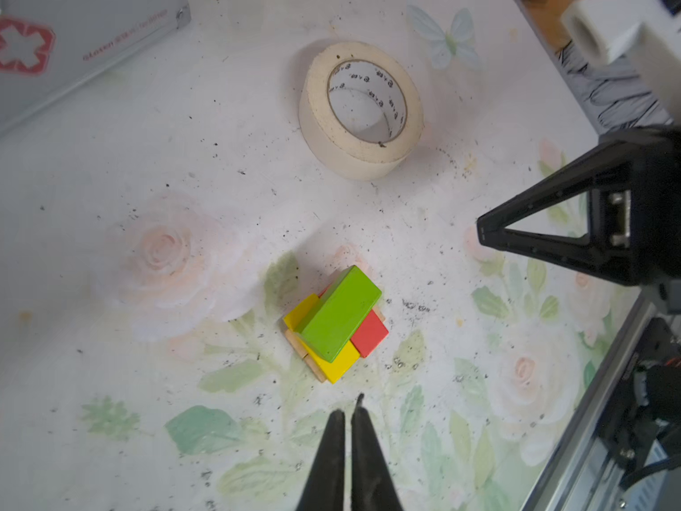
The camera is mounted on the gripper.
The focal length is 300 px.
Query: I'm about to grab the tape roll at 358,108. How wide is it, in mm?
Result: Around 113 mm across.
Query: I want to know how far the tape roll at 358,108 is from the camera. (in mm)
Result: 316 mm, roughly.
